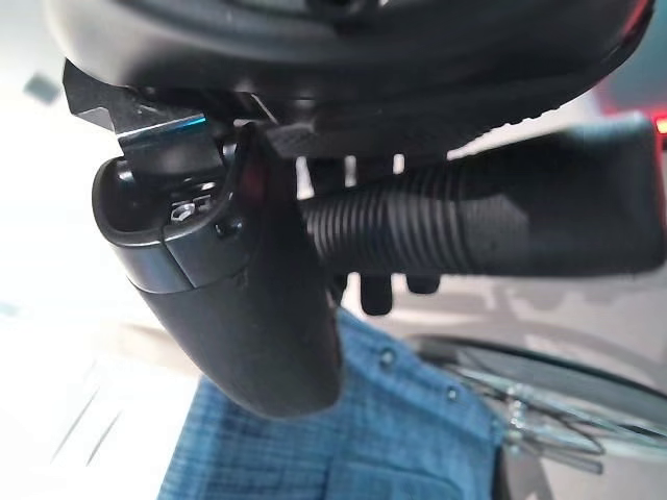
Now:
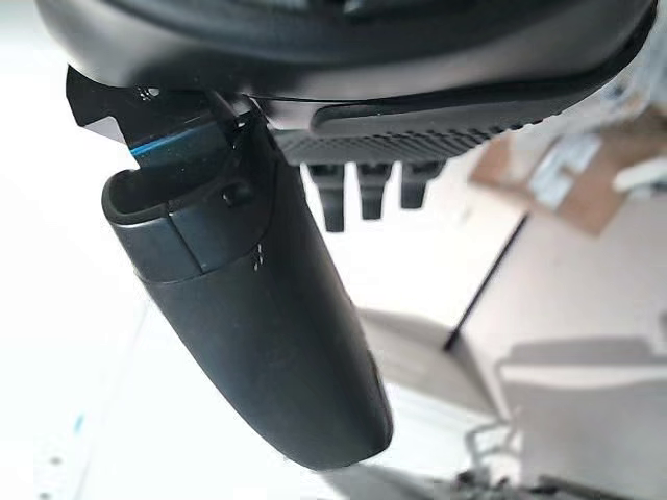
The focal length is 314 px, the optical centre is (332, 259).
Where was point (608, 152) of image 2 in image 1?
hidden
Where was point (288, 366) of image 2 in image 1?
on the gripper
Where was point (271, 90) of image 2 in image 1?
on the gripper
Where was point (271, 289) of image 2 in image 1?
on the gripper
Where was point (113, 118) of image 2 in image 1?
on the gripper
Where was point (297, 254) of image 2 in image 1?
on the gripper
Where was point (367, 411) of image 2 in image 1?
on the gripper
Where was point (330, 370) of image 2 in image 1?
on the gripper
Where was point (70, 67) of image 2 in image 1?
on the gripper
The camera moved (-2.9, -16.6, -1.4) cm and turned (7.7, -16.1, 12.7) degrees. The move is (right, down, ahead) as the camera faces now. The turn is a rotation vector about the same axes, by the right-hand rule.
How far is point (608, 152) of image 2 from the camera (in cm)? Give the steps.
In image 1: hidden, so can't triangulate
Depth by eye ≈ 84.6 cm
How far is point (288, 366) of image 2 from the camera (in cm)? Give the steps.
In image 1: it moves with the camera, so can't triangulate
Depth by eye ≈ 7.5 cm
